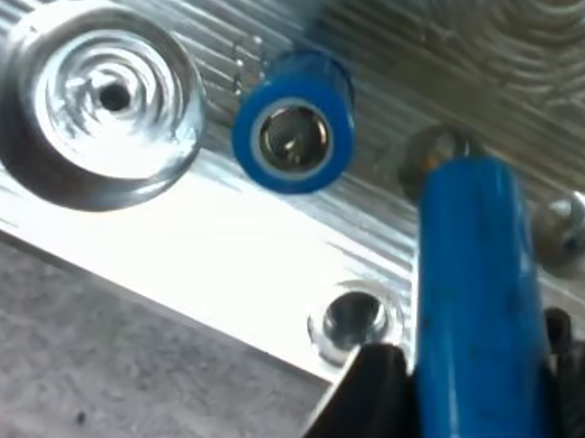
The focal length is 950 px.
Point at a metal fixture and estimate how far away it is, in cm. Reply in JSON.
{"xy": [94, 103], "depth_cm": 18.1}
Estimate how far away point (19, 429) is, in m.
0.244
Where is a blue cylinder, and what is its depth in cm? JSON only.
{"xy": [290, 134], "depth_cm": 14.2}
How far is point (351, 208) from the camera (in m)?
0.188
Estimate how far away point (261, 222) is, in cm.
18.6
